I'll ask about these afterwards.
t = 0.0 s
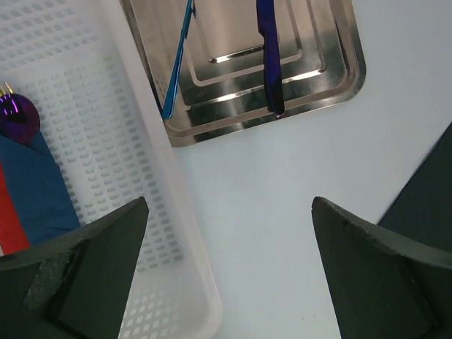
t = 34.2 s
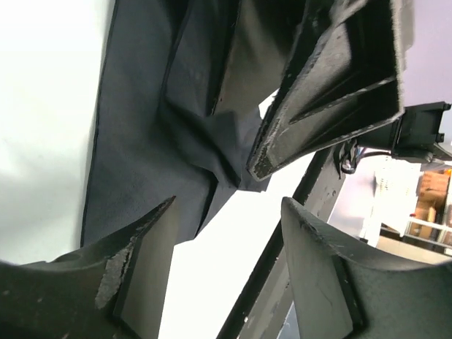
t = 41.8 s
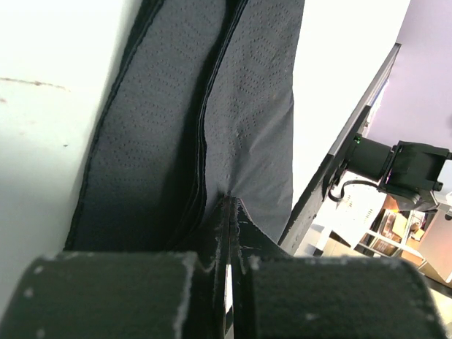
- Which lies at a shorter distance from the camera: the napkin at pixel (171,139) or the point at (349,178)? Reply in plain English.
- The nearer to the camera, of the napkin at pixel (171,139) and the point at (349,178), is the napkin at pixel (171,139).
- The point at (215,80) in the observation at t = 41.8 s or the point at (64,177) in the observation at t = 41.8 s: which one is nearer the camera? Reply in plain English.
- Comparing the point at (215,80) in the observation at t = 41.8 s with the point at (64,177) in the observation at t = 41.8 s, the nearer to the camera is the point at (64,177) in the observation at t = 41.8 s.
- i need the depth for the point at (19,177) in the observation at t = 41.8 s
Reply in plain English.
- The depth at the point at (19,177) in the observation at t = 41.8 s is 61mm.
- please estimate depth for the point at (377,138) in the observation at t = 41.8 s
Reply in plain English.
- The point at (377,138) in the observation at t = 41.8 s has a depth from the camera of 792mm.
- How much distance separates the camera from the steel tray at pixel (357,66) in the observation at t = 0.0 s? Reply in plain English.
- The depth of the steel tray at pixel (357,66) in the observation at t = 0.0 s is 330mm.
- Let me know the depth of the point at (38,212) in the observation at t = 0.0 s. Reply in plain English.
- The estimated depth of the point at (38,212) in the observation at t = 0.0 s from the camera is 305mm.
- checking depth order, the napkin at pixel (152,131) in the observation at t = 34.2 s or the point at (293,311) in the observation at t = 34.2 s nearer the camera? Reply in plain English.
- Of the point at (293,311) in the observation at t = 34.2 s and the napkin at pixel (152,131) in the observation at t = 34.2 s, the one nearer the lens is the napkin at pixel (152,131) in the observation at t = 34.2 s.
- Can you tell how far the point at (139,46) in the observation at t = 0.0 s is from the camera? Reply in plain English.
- The depth of the point at (139,46) in the observation at t = 0.0 s is 328mm.
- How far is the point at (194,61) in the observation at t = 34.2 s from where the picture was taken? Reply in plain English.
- The image puts the point at (194,61) in the observation at t = 34.2 s at a depth of 175mm.
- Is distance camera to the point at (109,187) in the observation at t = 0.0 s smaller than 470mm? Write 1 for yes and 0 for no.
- 1
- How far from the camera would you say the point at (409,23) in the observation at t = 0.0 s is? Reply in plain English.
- Measured from the camera, the point at (409,23) in the observation at t = 0.0 s is 329mm away.
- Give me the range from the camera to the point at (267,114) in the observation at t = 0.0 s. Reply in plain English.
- Along the camera's viewing axis, the point at (267,114) in the observation at t = 0.0 s is 334mm out.
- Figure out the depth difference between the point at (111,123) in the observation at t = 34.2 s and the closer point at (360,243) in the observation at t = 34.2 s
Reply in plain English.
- How much farther the point at (111,123) in the observation at t = 34.2 s is than the point at (360,243) in the observation at t = 34.2 s from the camera: 51mm.
